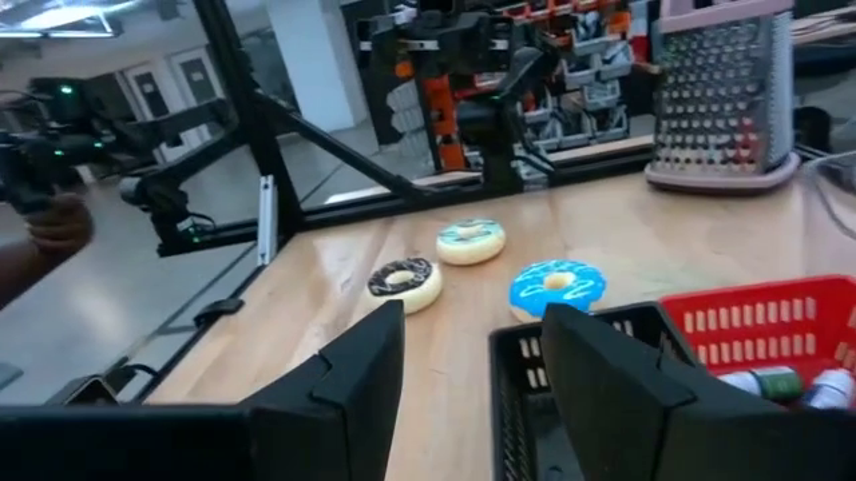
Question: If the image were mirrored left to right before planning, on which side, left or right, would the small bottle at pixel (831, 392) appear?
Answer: left

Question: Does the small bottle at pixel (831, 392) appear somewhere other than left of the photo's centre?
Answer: yes

